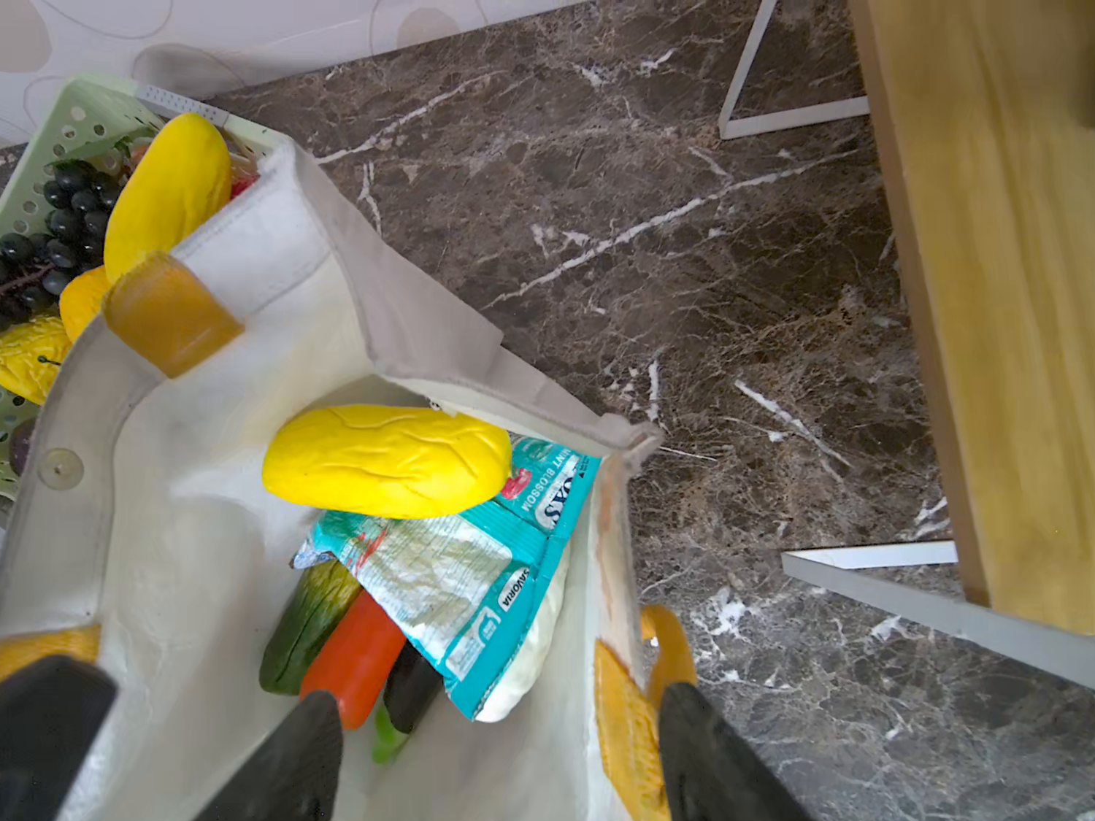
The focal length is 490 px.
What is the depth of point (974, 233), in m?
0.17
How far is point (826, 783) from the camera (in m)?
0.29
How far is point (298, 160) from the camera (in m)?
0.14
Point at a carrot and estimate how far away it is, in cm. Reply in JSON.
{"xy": [349, 670], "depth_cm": 26.3}
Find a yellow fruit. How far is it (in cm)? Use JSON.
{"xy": [402, 463], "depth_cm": 21.4}
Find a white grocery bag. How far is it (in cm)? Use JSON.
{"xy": [154, 542], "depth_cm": 20.2}
